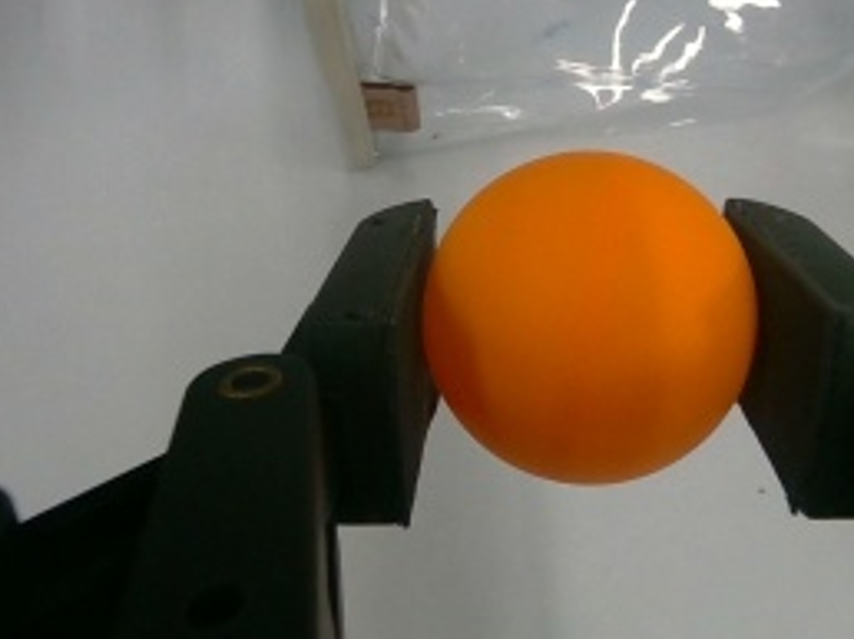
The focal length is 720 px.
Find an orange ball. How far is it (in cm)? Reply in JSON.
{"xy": [590, 316], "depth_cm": 8.3}
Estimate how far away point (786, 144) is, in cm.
27.8
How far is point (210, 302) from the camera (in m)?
0.28
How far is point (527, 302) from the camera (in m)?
0.08
